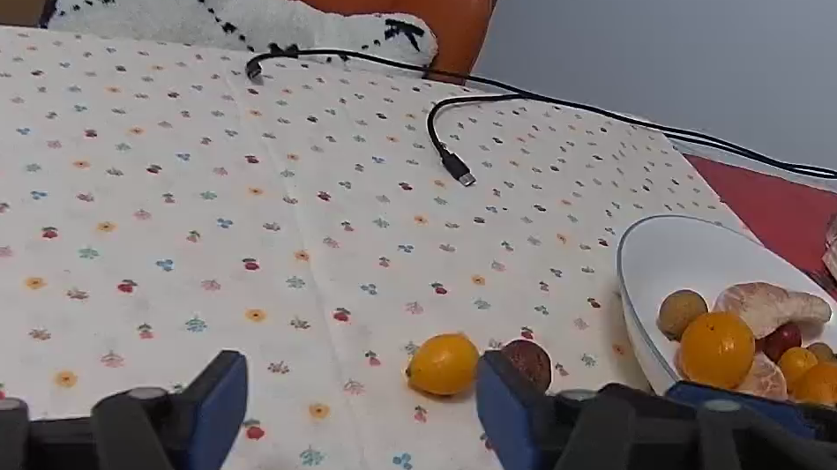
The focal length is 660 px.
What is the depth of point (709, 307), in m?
0.347
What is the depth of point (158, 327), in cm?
23.8
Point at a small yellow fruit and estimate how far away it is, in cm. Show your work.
Position in the image: (443, 366)
Endpoints: (442, 334), (442, 396)
Size in the image = 396 - 334 = 62 px
Actual size ≈ 2.4 cm
Distance from the camera = focal length · actual size / size in the image = 660 · 2.4 / 62 = 25.5 cm
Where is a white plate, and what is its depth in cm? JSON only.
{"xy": [663, 254], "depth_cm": 34.5}
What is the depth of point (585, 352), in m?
0.298
